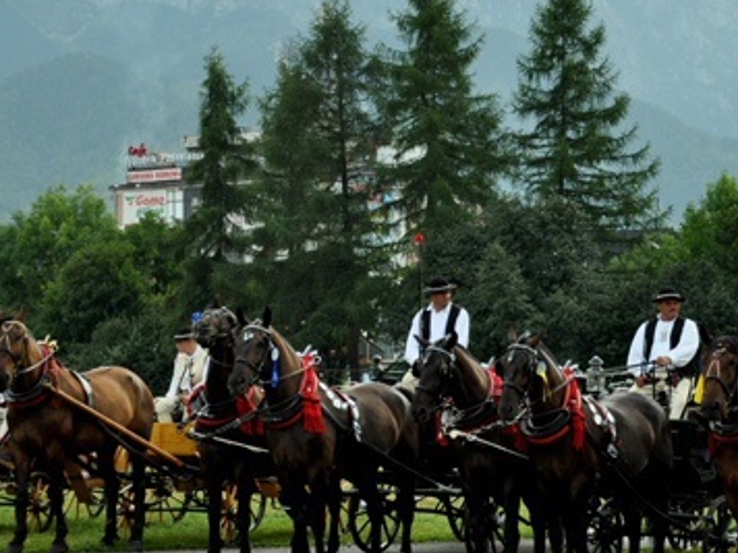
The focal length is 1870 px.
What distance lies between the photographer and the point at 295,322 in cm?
7860

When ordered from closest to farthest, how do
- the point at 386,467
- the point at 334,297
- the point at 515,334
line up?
the point at 515,334 < the point at 386,467 < the point at 334,297

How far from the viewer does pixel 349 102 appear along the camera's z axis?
79.7 meters

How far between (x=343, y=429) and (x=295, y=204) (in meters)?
58.3

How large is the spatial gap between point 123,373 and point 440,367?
786cm

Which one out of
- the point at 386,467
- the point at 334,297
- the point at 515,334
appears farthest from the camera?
the point at 334,297

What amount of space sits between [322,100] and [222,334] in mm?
58928

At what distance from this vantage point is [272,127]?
79.6 metres

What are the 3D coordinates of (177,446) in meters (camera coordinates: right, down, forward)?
(-2.63, 2.33, 25.54)

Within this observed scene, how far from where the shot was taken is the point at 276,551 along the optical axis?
24562 mm

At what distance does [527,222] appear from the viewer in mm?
70340

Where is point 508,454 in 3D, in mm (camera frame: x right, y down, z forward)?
(1459, 1860, 19558)

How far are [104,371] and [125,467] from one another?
75.2 inches

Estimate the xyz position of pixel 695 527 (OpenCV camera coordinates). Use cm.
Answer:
(406, 312, 2343)

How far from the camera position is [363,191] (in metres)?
79.1

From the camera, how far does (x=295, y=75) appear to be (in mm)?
78946

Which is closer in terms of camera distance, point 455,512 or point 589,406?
point 589,406

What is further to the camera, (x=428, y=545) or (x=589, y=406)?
(x=428, y=545)

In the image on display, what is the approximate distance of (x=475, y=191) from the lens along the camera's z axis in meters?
78.1

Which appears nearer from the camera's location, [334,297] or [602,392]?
[602,392]

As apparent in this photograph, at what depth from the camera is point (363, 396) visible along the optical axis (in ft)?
73.5

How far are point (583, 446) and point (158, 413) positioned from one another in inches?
397

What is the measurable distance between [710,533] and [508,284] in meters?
44.4
